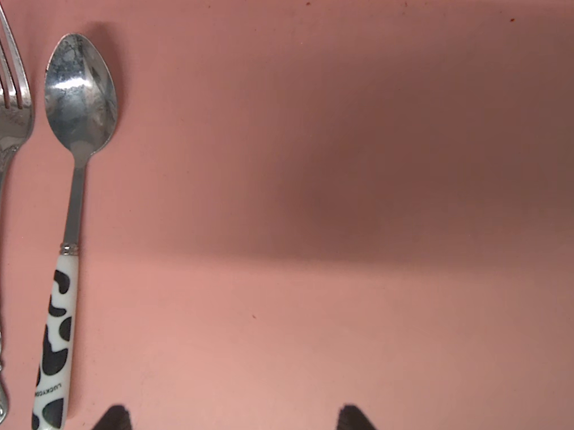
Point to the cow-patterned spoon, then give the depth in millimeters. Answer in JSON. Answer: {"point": [80, 90], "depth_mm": 188}
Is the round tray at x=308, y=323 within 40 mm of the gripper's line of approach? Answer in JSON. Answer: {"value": null}
